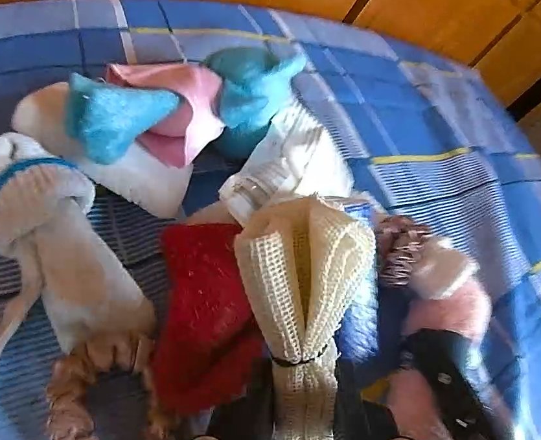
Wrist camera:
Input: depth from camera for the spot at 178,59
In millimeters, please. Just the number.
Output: 292
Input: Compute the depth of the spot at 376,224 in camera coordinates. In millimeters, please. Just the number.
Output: 252
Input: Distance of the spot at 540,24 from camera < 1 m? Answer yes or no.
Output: yes
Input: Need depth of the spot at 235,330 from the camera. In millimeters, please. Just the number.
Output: 167
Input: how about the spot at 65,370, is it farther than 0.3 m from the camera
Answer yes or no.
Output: no
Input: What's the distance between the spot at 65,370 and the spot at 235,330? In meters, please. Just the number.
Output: 0.076
